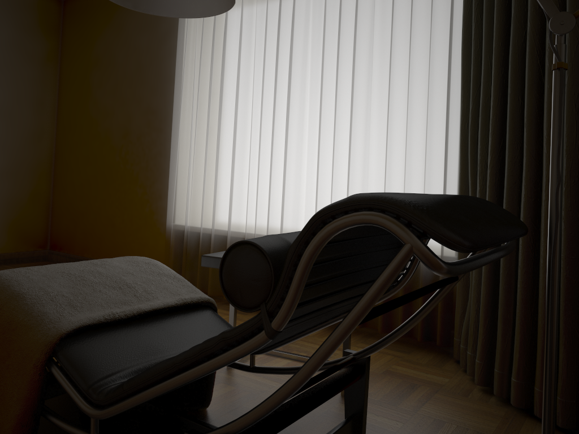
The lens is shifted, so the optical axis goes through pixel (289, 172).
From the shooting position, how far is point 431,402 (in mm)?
1910

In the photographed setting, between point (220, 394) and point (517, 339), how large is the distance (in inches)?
44.6

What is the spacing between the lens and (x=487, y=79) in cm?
217

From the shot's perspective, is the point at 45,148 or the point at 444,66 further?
the point at 45,148

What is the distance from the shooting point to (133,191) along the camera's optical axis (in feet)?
13.2

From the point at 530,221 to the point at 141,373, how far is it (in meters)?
1.47

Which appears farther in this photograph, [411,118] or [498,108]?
[411,118]

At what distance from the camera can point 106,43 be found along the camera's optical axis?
433 centimetres

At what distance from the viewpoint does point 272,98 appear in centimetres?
319

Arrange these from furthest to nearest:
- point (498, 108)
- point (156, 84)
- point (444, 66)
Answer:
point (156, 84), point (444, 66), point (498, 108)

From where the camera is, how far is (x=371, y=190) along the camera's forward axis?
9.11 feet

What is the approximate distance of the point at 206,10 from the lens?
6.03 ft

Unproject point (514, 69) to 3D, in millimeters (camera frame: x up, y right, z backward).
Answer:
(405, 890, -1978)

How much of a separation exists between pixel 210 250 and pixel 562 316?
2212mm

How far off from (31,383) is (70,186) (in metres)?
3.62

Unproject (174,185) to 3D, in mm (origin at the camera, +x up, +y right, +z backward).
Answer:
(-99, -840, -3647)

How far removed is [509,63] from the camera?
6.58 feet

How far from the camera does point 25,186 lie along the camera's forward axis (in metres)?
4.50

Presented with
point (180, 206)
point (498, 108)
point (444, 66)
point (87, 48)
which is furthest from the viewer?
point (87, 48)

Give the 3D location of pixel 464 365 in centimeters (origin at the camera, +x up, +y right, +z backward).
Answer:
(-87, 78, -223)

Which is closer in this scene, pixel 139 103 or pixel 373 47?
pixel 373 47

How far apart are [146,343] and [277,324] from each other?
68 cm

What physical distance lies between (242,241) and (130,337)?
2.15ft
